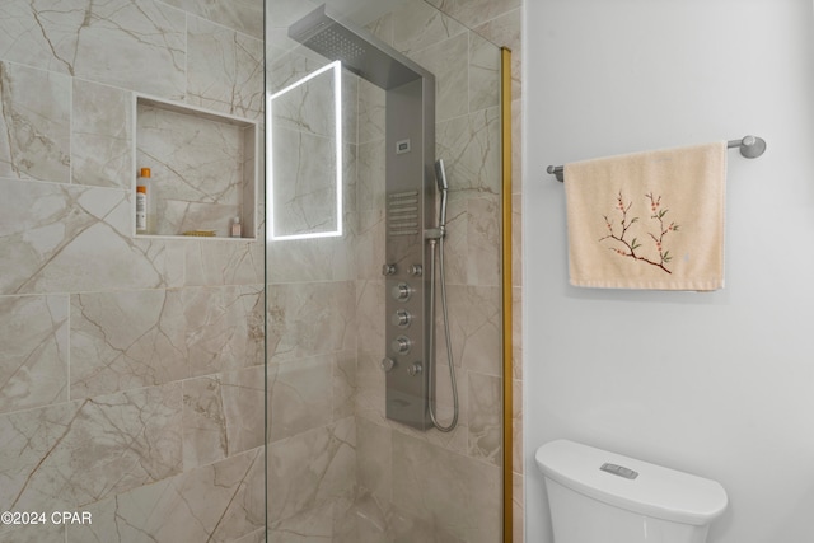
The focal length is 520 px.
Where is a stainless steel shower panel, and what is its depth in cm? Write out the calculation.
Pixel: (410, 249)
Edges: (407, 422), (412, 82)
Apparent size = sqrt((412 - 407)^2 + (422 - 82)^2) = 340 px
Actual size ≈ 102.2 cm
Distance from the camera = focal length * actual size / apparent size = 520 * 102.2 / 340 = 156.3 cm
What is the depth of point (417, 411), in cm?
161.5
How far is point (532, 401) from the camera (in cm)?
182.0
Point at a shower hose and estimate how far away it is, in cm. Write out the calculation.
Pixel: (447, 336)
Edges: (441, 229), (447, 430)
Apparent size = sqrt((447 - 441)^2 + (430 - 229)^2) = 201 px
Actual size ≈ 65.3 cm
Distance from the camera = focal length * actual size / apparent size = 520 * 65.3 / 201 = 168.9 cm
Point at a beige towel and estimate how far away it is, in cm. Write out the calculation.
Pixel: (649, 219)
Edges: (569, 237), (724, 201)
Apparent size = sqrt((724 - 569)^2 + (237 - 201)^2) = 159 px
Actual size ≈ 45.7 cm
Distance from the camera = focal length * actual size / apparent size = 520 * 45.7 / 159 = 149.5 cm
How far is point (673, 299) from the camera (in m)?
1.52
